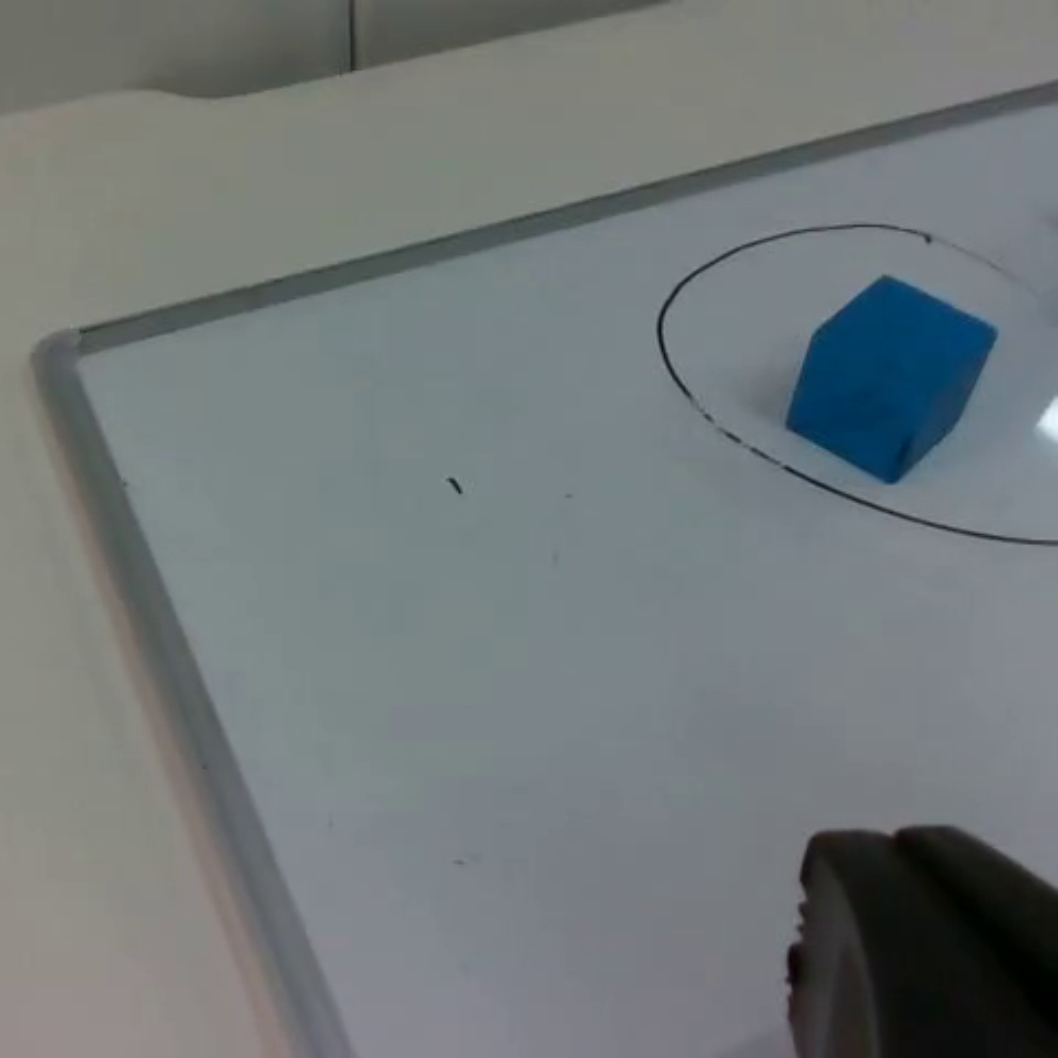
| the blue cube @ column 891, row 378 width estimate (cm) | 7 |
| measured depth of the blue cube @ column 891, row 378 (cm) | 50 |
